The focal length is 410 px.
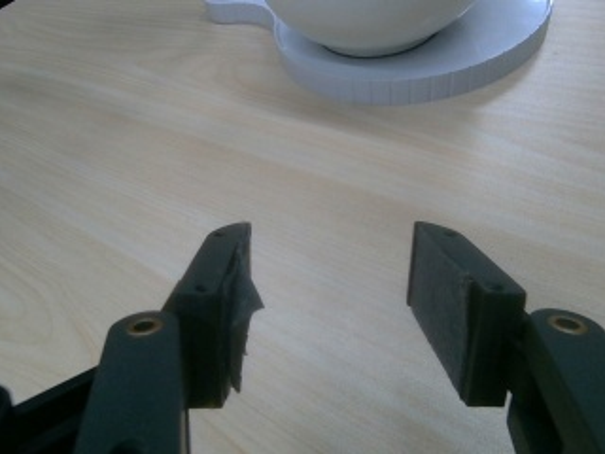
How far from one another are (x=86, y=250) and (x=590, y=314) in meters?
0.221

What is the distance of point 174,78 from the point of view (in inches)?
11.40

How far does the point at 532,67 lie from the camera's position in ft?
0.724

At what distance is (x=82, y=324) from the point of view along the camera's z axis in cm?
18.2

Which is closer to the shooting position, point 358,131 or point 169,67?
point 358,131

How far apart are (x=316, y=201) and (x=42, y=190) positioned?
6.79 inches

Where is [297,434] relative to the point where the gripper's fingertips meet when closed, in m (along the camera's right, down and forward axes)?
(-0.008, 0.063, 0.026)

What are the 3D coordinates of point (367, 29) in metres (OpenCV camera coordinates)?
(0.032, -0.098, 0.203)

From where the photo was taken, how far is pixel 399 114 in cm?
22.0

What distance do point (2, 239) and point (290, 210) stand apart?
0.167 m

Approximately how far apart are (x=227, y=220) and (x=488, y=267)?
0.465 ft

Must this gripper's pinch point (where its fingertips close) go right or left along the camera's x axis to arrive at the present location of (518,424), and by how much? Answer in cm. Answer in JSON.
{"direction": "right", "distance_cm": 2.9}

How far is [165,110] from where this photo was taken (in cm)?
26.8

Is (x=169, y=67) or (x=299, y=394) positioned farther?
(x=169, y=67)

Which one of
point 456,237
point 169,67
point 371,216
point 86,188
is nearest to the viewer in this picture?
point 456,237

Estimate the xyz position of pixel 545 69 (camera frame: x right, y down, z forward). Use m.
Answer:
(0.128, -0.083, 0.218)

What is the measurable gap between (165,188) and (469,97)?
170 mm

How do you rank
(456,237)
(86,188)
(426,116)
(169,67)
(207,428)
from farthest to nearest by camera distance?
(169,67)
(86,188)
(426,116)
(207,428)
(456,237)

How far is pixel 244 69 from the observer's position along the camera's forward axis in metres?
0.277

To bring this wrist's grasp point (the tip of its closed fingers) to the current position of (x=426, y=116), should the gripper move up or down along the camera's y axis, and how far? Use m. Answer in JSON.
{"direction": "up", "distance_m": 0.064}

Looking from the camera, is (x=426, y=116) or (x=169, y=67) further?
(x=169, y=67)

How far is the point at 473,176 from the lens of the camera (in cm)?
18.6

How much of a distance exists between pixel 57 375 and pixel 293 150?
15.1cm

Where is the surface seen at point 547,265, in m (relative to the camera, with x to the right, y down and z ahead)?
(0.092, 0.015, 0.155)

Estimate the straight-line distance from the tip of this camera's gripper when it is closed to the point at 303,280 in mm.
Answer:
62

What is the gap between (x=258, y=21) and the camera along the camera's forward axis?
309 millimetres

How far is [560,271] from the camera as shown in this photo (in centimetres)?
15.3
